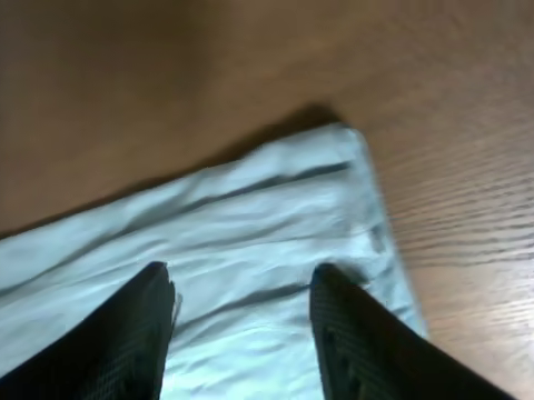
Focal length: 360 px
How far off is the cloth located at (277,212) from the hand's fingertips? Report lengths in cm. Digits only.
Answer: 11
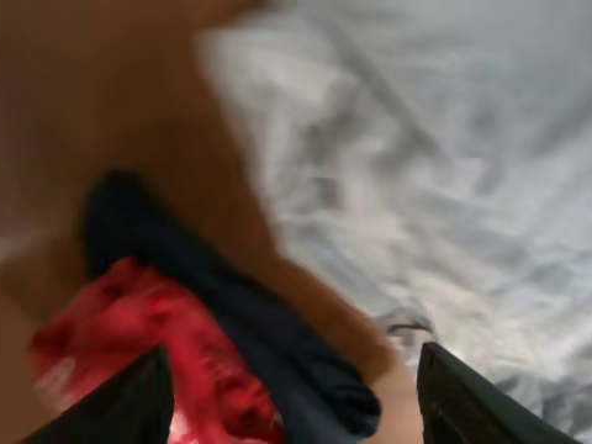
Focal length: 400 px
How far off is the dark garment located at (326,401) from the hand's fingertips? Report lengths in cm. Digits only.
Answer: 20
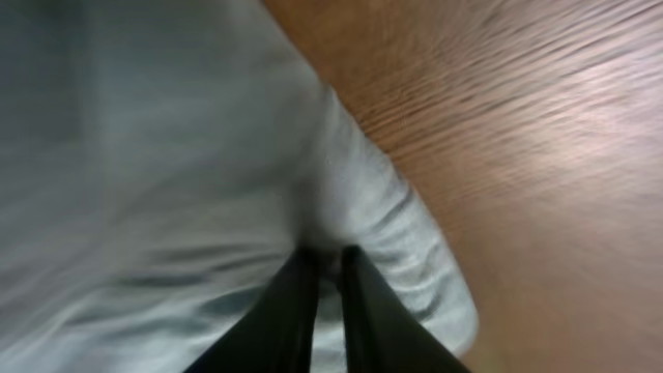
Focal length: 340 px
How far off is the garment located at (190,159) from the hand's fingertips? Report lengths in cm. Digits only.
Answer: 6
